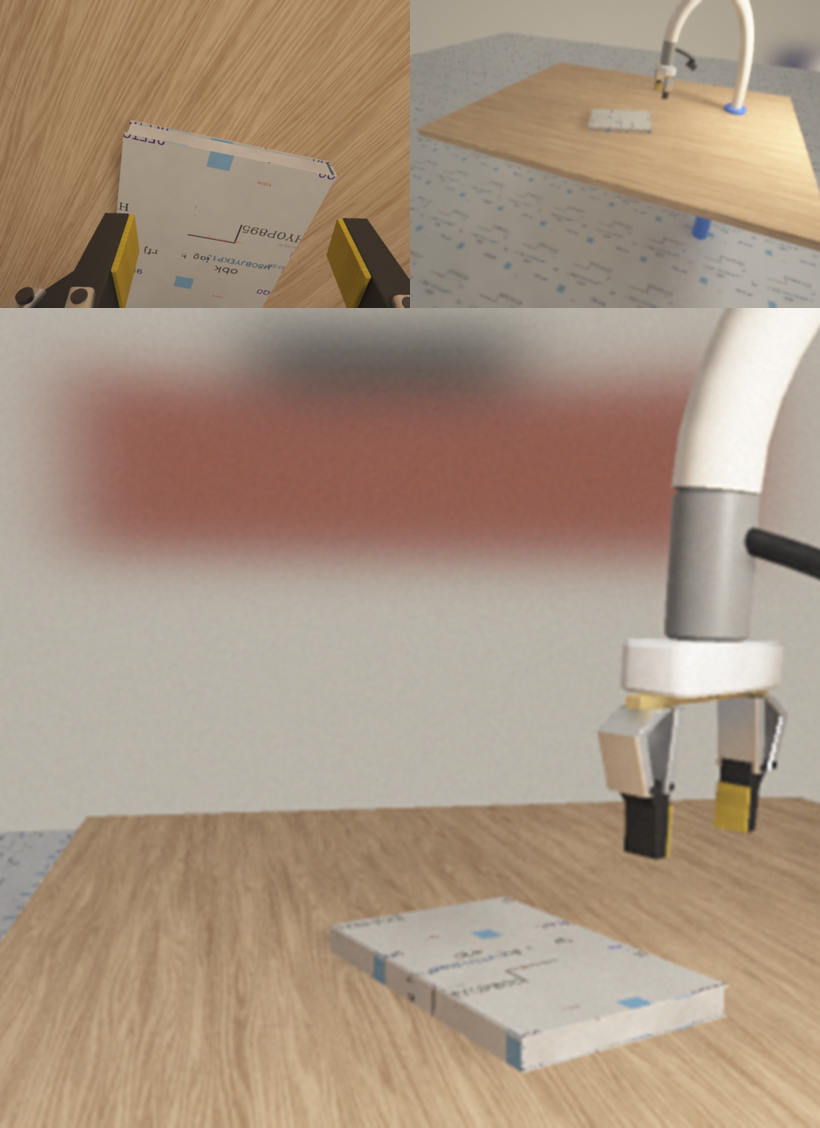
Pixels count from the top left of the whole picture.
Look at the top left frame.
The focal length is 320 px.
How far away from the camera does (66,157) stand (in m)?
0.26

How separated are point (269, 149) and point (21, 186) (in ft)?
0.69

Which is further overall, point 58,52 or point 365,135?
point 365,135

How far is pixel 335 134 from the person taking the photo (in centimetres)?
23.6

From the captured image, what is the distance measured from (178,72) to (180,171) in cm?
7.1

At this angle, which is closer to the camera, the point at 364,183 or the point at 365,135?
the point at 365,135

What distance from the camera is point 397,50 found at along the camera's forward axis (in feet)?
0.66

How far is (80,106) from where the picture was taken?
231 millimetres

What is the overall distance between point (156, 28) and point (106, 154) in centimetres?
10.7

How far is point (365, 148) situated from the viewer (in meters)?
0.24

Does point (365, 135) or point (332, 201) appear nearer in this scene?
point (365, 135)

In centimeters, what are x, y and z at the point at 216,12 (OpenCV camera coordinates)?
(0.7, -8.5, 19.3)

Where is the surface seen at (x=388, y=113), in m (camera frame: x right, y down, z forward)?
(0.129, -0.028, 0.225)

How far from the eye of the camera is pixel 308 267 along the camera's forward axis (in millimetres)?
321

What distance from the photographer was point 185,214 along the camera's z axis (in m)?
0.26

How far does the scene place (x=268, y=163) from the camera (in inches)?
9.01

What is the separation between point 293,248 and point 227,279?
73 mm

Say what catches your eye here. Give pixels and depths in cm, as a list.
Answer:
- book [213, 216]: 26.0 cm
